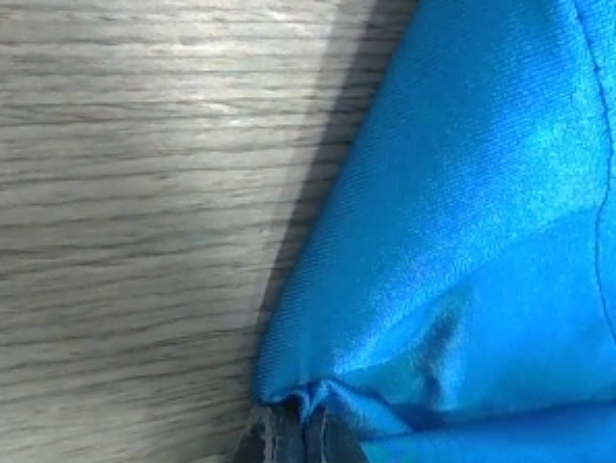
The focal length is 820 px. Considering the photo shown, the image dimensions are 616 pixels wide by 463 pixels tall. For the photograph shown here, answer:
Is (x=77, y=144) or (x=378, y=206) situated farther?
(x=378, y=206)

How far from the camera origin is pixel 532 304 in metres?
0.17

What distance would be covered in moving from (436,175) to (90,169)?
0.187 ft

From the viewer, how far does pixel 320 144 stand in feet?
0.42

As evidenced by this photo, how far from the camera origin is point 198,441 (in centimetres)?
14.4

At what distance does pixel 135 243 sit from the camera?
0.12 m

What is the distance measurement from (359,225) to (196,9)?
0.146 ft

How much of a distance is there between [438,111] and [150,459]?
7.7cm

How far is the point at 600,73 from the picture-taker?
148 millimetres

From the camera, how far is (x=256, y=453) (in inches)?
4.41

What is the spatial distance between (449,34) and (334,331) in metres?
0.05

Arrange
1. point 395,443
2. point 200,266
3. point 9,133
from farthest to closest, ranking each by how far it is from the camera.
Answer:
point 395,443
point 200,266
point 9,133

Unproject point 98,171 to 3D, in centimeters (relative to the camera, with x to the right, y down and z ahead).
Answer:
(-2.9, -0.8, 11.4)

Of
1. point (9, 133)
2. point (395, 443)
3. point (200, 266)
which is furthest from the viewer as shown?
point (395, 443)

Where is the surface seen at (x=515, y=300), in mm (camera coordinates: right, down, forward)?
(43, 14, 167)

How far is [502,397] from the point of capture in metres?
0.18

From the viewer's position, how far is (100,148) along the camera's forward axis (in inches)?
4.43

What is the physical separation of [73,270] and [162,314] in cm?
1.7

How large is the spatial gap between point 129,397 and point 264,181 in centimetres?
4.2

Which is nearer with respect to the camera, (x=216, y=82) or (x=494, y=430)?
(x=216, y=82)

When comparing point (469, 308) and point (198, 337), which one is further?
point (469, 308)

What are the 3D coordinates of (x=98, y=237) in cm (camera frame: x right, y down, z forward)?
(-3.0, 0.1, 11.8)

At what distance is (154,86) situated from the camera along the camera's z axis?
0.11 metres
